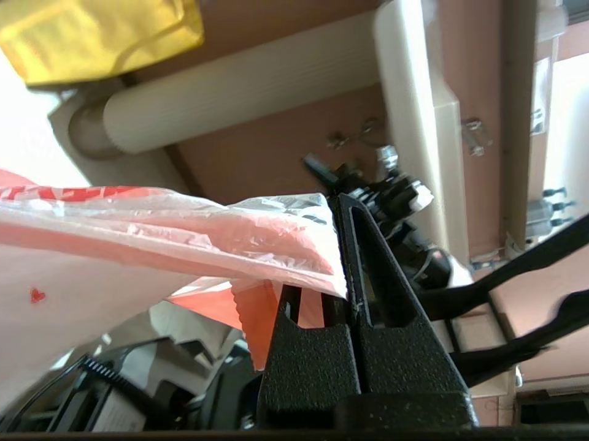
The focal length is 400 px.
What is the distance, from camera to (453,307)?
1.293ft

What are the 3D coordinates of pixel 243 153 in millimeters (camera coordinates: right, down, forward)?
(-165, -213, 1279)

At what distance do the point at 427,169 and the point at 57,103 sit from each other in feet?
2.702

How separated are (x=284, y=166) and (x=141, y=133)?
1.630ft

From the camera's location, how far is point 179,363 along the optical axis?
27.69 inches

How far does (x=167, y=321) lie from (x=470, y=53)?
106.3 centimetres

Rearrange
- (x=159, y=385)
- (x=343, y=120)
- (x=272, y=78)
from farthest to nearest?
(x=343, y=120) > (x=272, y=78) > (x=159, y=385)

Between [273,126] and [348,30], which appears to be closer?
[348,30]

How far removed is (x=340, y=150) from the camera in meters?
1.240

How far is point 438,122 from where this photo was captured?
28.38 inches

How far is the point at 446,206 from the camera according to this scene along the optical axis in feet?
2.775

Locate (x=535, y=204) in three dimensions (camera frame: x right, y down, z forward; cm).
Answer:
(73.0, -4.9, 121.8)

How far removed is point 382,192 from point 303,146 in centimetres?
65.4

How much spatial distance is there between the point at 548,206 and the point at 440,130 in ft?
2.406

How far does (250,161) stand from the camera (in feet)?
4.249

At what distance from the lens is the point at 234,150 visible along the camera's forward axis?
4.183ft

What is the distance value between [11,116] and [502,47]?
1.134 metres

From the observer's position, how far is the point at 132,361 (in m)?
0.584

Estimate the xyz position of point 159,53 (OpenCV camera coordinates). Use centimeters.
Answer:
(-28.0, -34.3, 82.4)

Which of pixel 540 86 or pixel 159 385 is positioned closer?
pixel 159 385

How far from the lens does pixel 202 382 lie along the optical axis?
748 mm

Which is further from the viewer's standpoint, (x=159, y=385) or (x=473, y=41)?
(x=473, y=41)

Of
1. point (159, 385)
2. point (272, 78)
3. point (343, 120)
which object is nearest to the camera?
point (159, 385)
